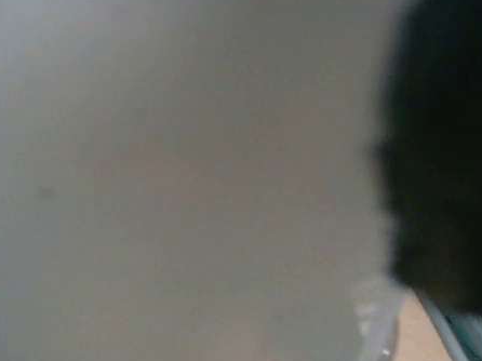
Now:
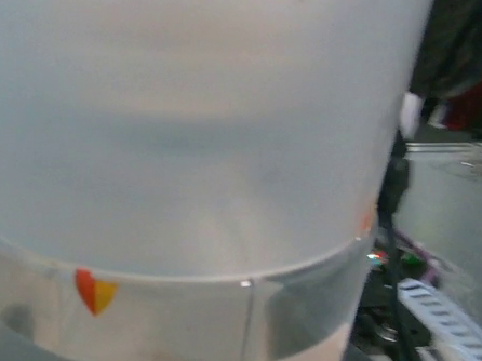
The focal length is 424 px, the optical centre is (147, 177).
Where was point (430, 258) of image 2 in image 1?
out of view
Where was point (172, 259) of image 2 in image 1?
out of view
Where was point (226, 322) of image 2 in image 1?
out of view
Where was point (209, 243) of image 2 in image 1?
out of view
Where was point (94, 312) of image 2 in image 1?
out of view
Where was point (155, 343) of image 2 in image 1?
out of view
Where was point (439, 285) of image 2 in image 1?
out of view
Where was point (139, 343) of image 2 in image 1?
out of view
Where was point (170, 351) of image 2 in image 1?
out of view
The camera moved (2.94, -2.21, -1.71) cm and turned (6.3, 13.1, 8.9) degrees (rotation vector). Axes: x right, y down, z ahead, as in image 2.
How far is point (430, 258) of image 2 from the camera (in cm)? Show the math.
In image 1: out of view, so can't triangulate
Depth by eye ≈ 40.0 cm
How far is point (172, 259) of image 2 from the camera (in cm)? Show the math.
In image 1: out of view, so can't triangulate
Depth by eye ≈ 5.2 cm
